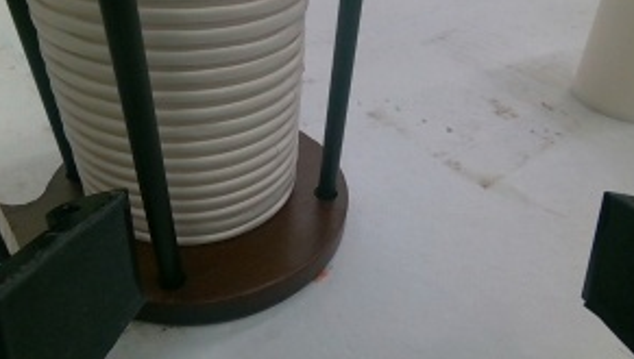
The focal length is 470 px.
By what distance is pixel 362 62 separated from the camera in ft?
0.98

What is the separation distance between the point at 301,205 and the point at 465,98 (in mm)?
147

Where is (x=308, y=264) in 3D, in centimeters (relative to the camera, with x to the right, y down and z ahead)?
(-0.3, 2.7, 15.0)

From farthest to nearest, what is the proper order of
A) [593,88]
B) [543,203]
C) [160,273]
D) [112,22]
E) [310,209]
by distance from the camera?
[593,88], [543,203], [310,209], [160,273], [112,22]

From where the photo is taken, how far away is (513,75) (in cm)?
30.4

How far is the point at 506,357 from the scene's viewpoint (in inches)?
5.55

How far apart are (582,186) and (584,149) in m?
0.04

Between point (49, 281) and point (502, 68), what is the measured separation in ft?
1.01

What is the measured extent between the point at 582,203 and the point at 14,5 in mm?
221

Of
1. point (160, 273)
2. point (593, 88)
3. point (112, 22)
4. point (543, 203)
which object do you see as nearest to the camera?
point (112, 22)

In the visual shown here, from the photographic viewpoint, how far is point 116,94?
0.388 ft

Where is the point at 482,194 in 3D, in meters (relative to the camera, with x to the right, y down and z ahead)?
(0.072, 0.007, 0.204)

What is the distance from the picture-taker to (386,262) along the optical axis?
0.549 feet

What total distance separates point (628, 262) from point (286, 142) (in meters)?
0.10

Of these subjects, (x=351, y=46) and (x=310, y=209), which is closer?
(x=351, y=46)

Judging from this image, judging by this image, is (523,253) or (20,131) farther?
(20,131)

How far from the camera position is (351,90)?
26.7cm

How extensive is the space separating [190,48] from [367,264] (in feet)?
0.31

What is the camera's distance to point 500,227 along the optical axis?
0.19m

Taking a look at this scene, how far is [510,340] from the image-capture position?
146 mm

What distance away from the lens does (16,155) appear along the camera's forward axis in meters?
0.20

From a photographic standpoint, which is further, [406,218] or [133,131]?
[406,218]

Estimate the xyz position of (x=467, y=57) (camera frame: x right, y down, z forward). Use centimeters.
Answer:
(10.1, -8.1, 32.0)
